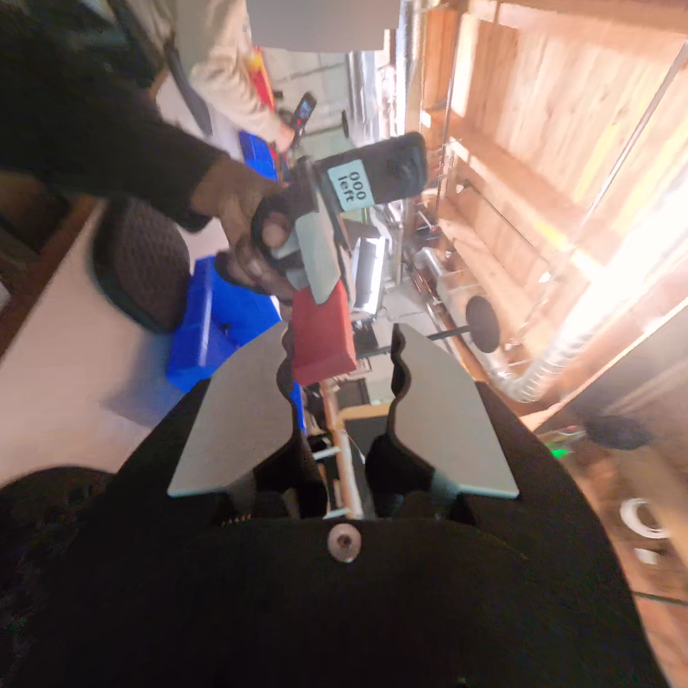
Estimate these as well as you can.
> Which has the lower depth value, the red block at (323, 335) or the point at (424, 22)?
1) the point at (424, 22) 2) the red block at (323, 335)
2
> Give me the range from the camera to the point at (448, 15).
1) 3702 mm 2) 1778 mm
1
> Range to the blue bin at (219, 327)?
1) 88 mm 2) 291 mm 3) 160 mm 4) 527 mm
4
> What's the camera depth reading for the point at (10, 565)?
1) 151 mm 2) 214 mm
1
